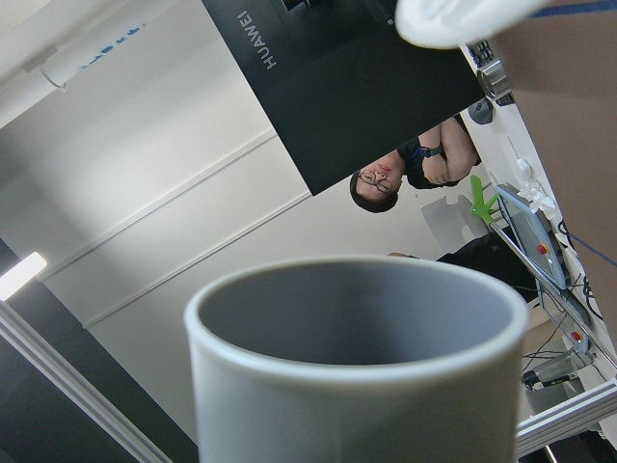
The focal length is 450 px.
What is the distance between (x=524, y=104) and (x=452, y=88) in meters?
0.11

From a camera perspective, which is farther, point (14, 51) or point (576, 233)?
point (14, 51)

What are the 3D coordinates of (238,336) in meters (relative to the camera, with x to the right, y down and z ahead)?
(-0.022, 0.033, 0.140)

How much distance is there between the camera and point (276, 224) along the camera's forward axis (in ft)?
9.19

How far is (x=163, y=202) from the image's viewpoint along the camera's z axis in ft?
8.99

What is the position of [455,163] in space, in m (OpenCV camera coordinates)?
(0.510, -0.233, 1.561)

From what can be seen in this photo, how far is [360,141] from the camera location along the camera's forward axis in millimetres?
720

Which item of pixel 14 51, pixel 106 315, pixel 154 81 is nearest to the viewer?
pixel 14 51

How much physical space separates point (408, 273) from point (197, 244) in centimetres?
279.5

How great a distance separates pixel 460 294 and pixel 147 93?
2.73m

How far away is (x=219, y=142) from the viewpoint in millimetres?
2644

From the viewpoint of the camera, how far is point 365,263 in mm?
149

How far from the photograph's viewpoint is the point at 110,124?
2607 mm

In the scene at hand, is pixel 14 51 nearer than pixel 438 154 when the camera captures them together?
No

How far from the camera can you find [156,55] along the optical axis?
98.33 inches

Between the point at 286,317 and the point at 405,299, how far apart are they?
0.131 feet

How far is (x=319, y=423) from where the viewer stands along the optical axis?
3.47 inches

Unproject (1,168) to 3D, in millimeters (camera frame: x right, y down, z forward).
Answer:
(-1857, -371, 2675)

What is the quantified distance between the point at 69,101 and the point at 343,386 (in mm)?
2944

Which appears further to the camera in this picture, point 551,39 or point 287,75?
point 287,75

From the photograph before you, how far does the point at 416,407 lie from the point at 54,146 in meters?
3.02

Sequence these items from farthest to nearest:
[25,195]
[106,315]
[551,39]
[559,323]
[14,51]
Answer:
1. [106,315]
2. [25,195]
3. [14,51]
4. [559,323]
5. [551,39]

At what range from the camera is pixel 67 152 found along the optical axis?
2651 mm
